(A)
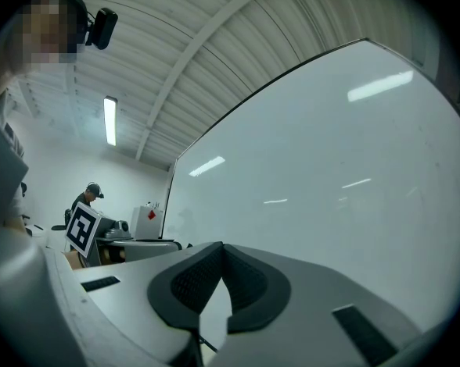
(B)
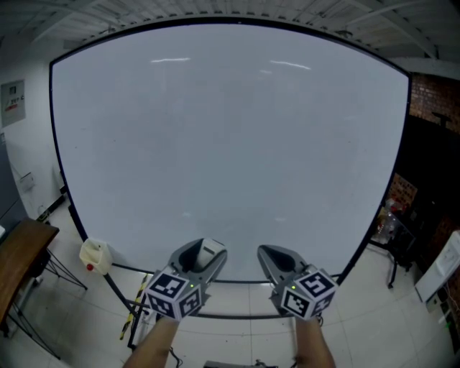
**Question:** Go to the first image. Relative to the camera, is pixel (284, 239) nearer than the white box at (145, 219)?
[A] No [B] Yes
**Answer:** B

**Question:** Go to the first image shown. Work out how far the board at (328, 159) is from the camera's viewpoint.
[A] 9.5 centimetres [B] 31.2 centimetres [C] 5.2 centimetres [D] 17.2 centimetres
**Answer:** D

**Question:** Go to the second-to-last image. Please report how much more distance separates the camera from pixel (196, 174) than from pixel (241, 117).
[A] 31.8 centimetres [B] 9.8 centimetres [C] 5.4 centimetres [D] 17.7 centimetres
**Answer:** B

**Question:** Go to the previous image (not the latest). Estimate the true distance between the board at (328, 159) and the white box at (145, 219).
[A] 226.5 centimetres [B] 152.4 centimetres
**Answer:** A

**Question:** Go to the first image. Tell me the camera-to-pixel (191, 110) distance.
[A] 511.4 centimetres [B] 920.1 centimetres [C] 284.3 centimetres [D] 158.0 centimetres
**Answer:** D

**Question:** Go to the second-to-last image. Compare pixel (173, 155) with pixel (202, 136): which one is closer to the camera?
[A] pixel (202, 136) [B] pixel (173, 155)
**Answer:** A

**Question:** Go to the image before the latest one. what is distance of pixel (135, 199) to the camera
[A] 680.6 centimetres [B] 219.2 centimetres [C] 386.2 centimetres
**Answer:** B

